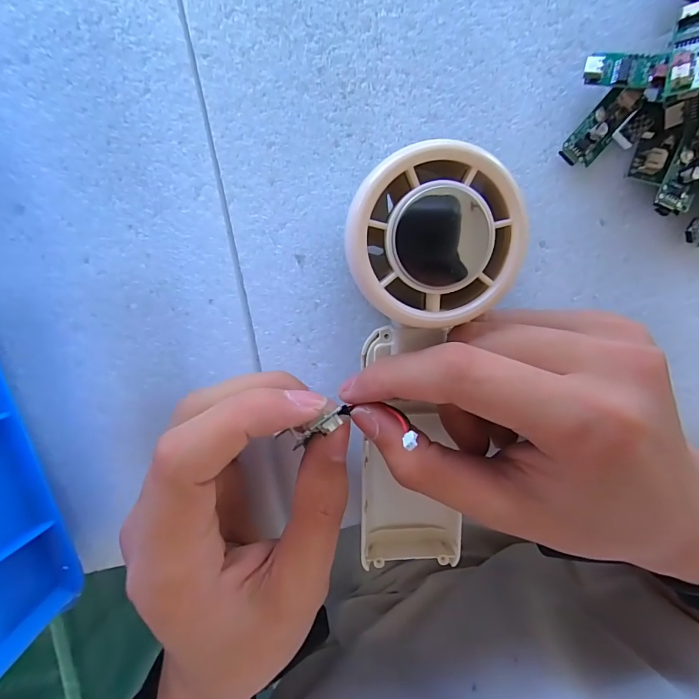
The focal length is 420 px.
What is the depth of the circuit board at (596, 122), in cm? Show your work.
Endpoints: (635, 89), (568, 164)
Actual size ≈ 4.1 cm
Size in pixels = sqrt((635 - 568)^2 + (164 - 89)^2) = 101 px
Depth = focal length * actual size / size in pixels = 420 * 4.1 / 101 = 17.0 cm
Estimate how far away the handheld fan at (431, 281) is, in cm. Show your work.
Endpoints: (442, 140), (442, 566)
Actual size ≈ 15.6 cm
Size in pixels = 566 - 140 = 426 px
Depth = focal length * actual size / size in pixels = 420 * 15.6 / 426 = 15.4 cm
